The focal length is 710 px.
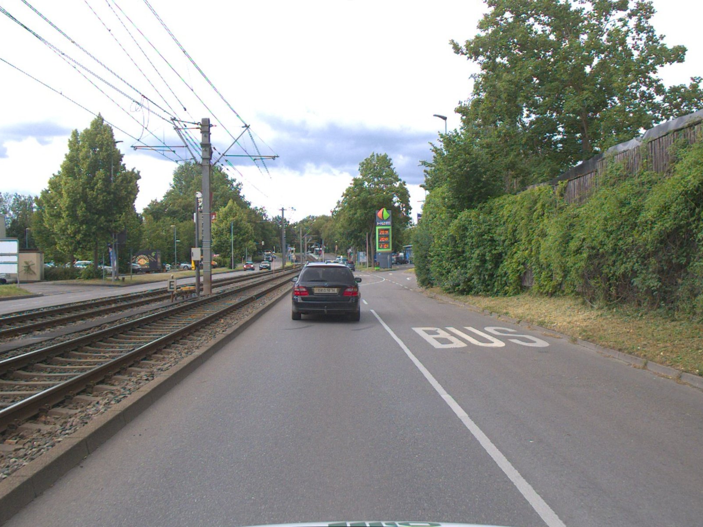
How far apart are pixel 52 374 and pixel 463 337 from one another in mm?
8009

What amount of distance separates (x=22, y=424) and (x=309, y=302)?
1101cm

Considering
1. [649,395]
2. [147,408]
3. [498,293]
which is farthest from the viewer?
[498,293]

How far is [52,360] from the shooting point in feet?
35.4

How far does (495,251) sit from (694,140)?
12989 millimetres

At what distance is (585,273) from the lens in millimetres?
16041

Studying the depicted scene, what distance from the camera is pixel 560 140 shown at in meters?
27.0

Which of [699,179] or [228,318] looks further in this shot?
[228,318]

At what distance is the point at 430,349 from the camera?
1265 cm

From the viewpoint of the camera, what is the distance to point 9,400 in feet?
26.4

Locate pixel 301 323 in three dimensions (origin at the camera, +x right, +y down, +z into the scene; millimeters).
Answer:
(-1259, 1433, 17756)

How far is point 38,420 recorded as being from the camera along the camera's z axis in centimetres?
670

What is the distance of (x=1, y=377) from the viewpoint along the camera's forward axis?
9318 millimetres

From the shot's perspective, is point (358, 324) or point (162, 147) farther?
point (162, 147)

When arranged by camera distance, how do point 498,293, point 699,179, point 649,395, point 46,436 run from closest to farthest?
1. point 46,436
2. point 649,395
3. point 699,179
4. point 498,293

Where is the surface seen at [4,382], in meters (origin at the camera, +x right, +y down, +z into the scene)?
(-4.37, 1.43, 8.91)

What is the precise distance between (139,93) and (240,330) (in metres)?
12.6

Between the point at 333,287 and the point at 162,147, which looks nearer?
the point at 333,287

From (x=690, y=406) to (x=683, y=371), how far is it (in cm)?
182

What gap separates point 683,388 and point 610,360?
228cm

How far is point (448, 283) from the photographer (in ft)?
96.8

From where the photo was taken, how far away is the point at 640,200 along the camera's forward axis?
13410 millimetres

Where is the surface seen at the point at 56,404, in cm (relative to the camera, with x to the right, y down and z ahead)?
(-303, 138, 727)
